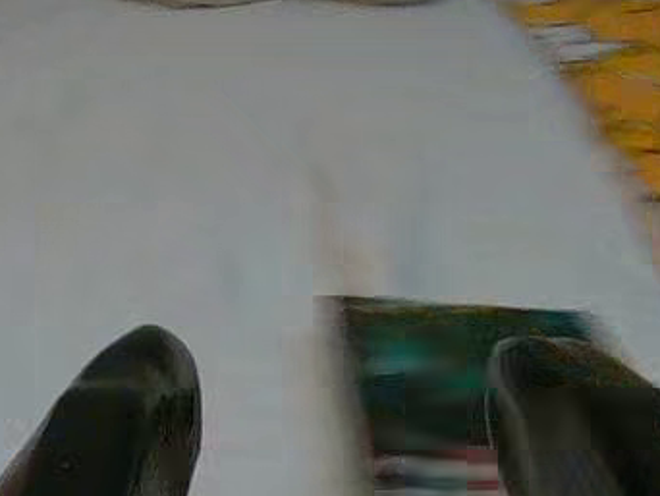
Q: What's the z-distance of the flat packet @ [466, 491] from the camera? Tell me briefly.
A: Approximately 11.7 in.
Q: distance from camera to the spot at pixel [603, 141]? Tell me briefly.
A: 26.5 in from the camera.
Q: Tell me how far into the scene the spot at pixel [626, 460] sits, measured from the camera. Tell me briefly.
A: About 2.8 in from the camera.
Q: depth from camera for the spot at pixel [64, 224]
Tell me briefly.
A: Roughly 20.3 in.
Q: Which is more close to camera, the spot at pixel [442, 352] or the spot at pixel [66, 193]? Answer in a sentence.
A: The spot at pixel [442, 352] sits closer.
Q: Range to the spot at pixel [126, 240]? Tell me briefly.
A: Roughly 19.7 in from the viewpoint.
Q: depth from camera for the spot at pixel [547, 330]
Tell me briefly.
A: Roughly 15.9 in from the viewpoint.
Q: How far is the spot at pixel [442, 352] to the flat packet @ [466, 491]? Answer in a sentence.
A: They're about 3.4 in apart.
